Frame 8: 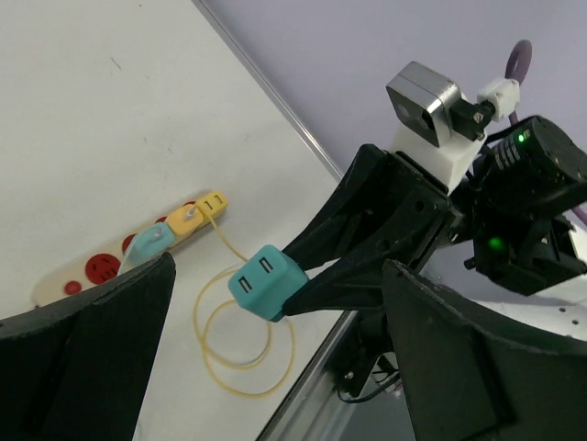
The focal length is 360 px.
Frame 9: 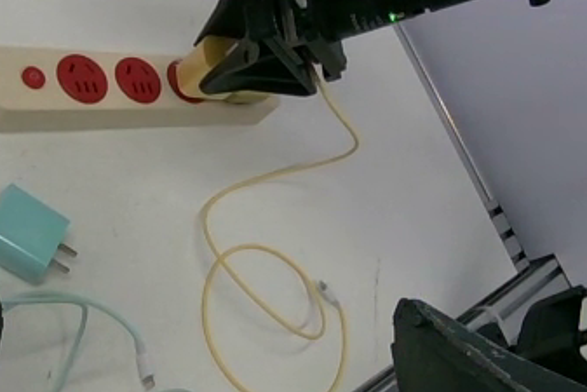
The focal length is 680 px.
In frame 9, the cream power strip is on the left.
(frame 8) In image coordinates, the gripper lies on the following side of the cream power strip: right.
